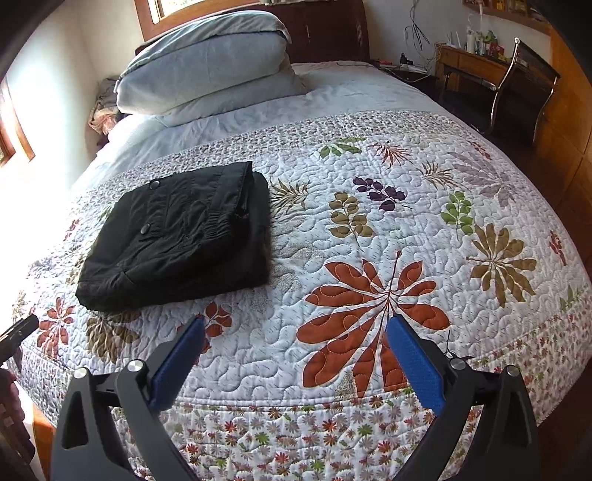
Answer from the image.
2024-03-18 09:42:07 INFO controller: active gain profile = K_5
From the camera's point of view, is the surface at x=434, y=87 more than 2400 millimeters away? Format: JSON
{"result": false}
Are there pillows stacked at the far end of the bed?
Yes, there are pillows piled up near the headboard.
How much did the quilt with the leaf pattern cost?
I can't tell what the quilt cost from the photo.
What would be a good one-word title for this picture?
Bedroom
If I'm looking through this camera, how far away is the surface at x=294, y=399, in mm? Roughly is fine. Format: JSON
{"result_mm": 193}
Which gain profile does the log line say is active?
The log line gives the active gain profile as K_5.
